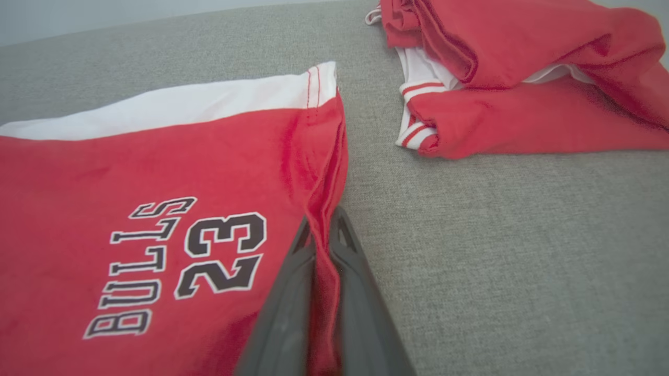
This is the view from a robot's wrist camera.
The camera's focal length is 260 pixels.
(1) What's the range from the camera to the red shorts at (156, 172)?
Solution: I'd say 124 millimetres.
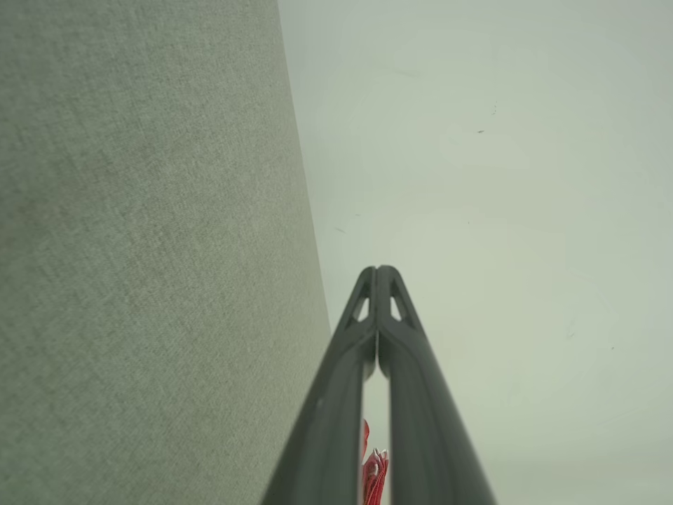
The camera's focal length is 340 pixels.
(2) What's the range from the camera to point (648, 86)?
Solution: I'd say 401 millimetres.
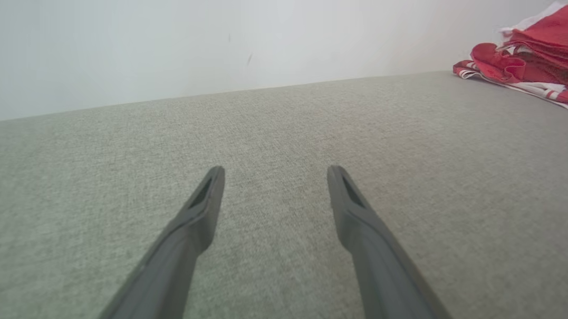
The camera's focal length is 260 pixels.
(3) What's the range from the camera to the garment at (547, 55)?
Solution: I'd say 348 millimetres.
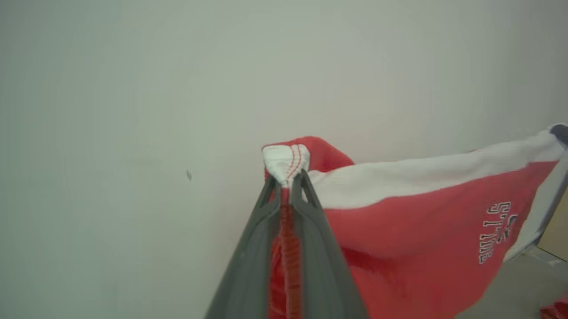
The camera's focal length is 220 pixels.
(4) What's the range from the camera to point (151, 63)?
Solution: I'd say 219 millimetres.
